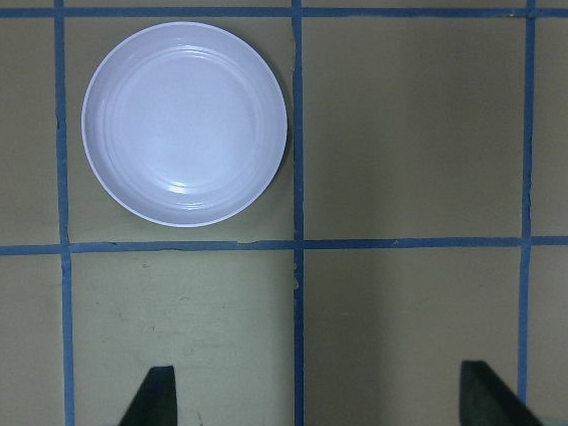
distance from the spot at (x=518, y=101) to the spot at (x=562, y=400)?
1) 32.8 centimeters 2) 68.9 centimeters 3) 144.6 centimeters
1) 32.8 centimeters

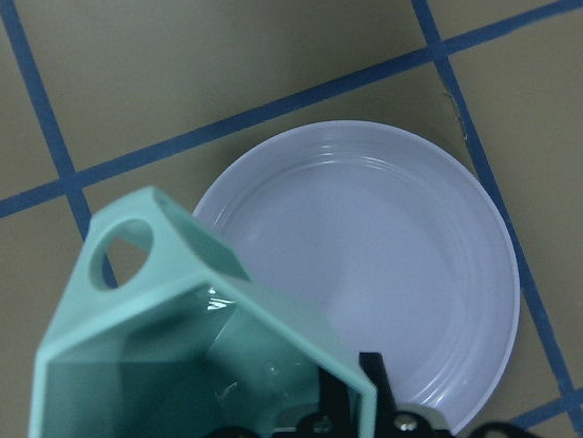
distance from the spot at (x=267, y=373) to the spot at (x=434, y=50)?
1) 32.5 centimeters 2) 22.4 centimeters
2) 22.4 centimeters

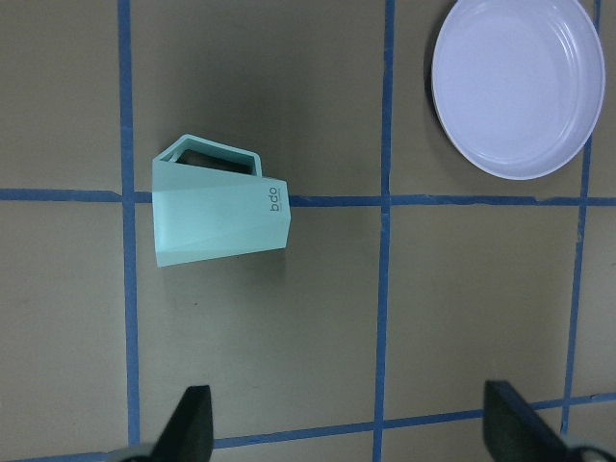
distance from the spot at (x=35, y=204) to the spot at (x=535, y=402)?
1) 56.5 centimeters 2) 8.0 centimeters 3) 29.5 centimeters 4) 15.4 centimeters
1) 56.5 centimeters

